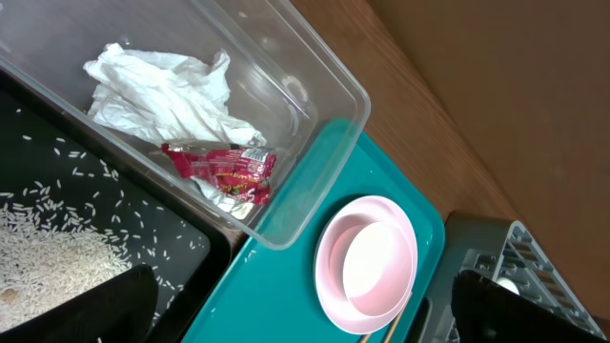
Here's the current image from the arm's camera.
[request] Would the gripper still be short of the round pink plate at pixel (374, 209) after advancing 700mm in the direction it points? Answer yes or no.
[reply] no
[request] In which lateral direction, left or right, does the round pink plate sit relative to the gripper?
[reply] right
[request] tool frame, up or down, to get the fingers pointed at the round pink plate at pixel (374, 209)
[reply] down
